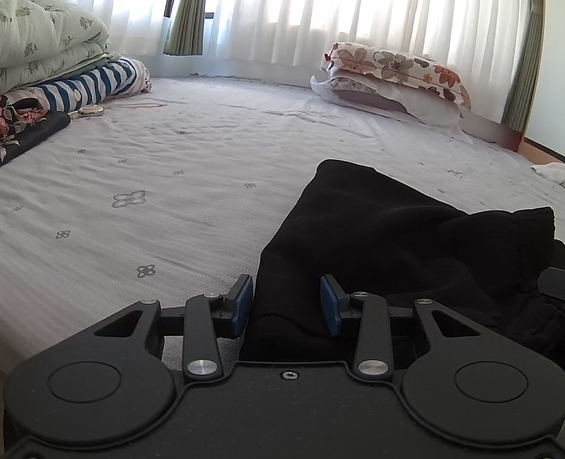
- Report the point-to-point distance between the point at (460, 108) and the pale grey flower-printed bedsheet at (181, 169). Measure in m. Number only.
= 1.33
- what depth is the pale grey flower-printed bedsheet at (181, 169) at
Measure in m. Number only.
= 0.32
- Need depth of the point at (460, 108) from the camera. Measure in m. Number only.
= 1.10
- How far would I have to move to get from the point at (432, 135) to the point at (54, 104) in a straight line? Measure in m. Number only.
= 1.23
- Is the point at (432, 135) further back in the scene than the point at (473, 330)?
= yes
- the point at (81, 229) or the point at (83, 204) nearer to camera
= point at (81, 229)
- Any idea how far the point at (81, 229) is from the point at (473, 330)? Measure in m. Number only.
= 0.25
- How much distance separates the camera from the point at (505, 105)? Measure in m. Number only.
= 1.38
